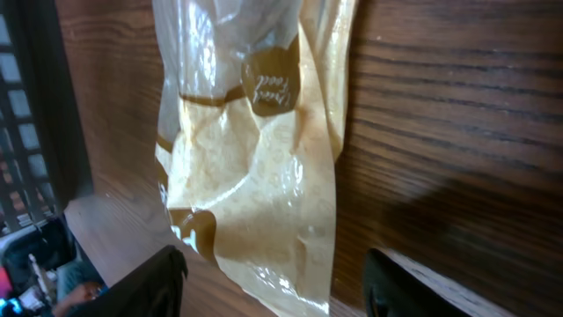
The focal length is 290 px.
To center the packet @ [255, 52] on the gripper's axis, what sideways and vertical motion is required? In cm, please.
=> left: 0.7 cm, up: 6.4 cm
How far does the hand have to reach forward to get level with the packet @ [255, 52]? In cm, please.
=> 1.6 cm
